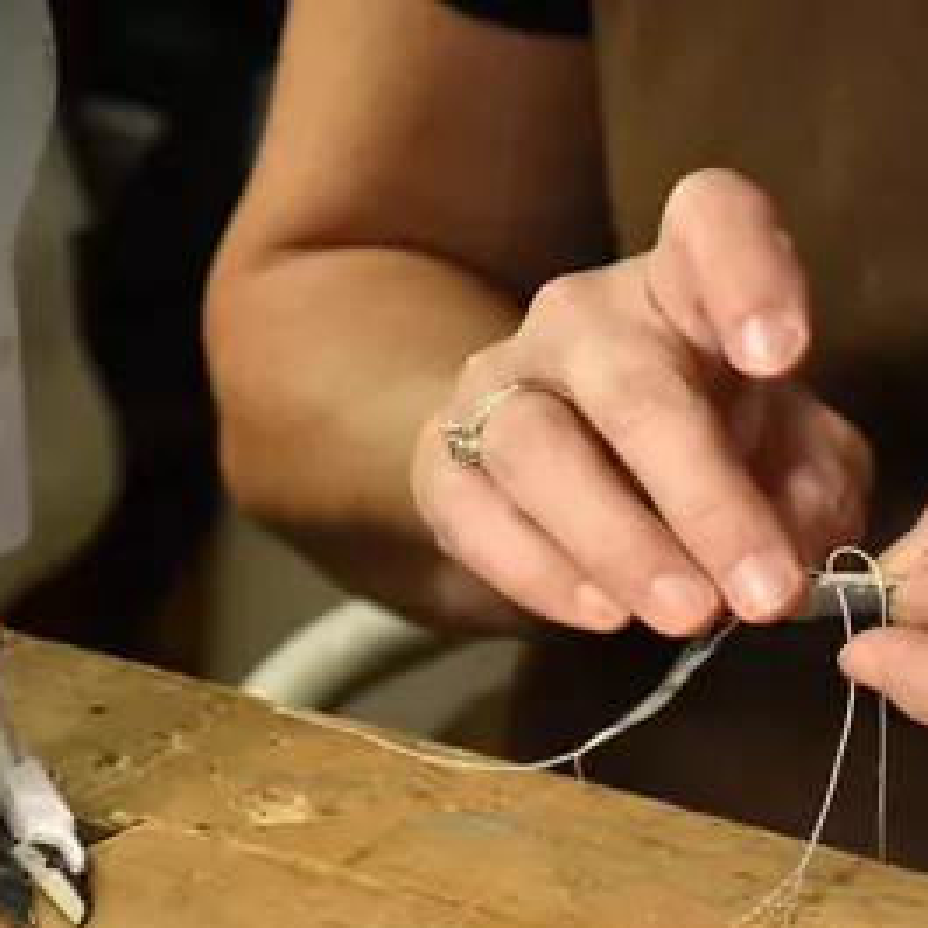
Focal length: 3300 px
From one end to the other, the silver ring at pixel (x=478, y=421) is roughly one inch.
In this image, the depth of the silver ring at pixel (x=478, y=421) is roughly twenty-six inches.
